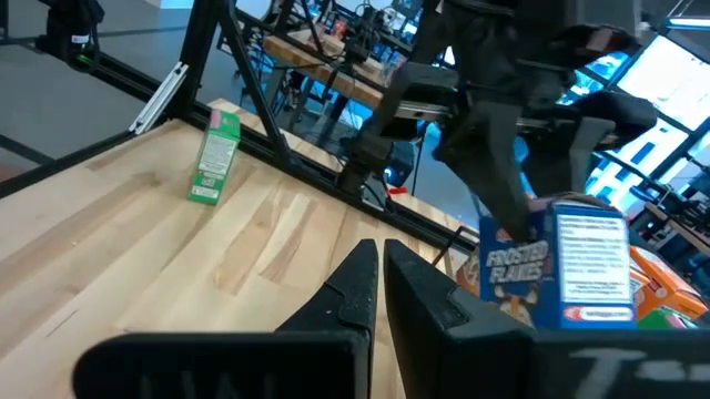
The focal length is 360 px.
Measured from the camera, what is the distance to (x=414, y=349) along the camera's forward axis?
0.074 metres

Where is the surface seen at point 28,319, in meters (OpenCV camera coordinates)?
(-0.284, 0.108, 0.312)

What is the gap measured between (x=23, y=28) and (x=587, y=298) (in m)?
3.350

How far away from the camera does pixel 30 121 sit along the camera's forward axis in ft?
5.703

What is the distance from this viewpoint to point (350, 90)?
1655mm

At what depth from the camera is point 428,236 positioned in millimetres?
757

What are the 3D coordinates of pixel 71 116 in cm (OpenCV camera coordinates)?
(-150.2, -42.5, 190.2)

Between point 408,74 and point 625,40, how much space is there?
11.8cm

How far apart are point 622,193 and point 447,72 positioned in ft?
16.852

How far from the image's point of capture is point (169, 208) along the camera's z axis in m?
0.496

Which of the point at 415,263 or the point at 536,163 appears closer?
the point at 415,263

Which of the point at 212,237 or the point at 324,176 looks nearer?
the point at 212,237

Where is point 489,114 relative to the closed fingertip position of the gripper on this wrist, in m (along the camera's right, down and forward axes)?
(0.066, -0.064, 0.092)

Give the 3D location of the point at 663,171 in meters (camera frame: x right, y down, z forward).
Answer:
(3.562, -0.290, 4.084)

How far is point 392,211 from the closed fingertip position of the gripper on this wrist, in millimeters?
658

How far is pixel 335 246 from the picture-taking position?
0.604 m

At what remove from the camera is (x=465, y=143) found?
224 mm

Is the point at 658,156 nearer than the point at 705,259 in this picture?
No

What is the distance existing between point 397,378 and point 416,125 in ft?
1.113

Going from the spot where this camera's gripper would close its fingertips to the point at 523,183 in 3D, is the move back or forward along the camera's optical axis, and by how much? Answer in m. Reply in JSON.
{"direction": "forward", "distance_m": 0.095}

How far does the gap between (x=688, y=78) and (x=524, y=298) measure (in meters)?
5.378

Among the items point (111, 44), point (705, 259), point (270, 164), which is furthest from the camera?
point (705, 259)

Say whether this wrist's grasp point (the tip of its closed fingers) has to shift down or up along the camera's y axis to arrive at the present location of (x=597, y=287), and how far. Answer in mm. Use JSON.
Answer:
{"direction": "down", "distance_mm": 26}

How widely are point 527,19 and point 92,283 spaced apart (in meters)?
0.444

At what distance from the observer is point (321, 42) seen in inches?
73.21

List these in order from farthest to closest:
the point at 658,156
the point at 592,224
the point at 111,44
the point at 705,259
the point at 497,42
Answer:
1. the point at 658,156
2. the point at 705,259
3. the point at 111,44
4. the point at 497,42
5. the point at 592,224

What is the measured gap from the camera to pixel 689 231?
2.968 metres
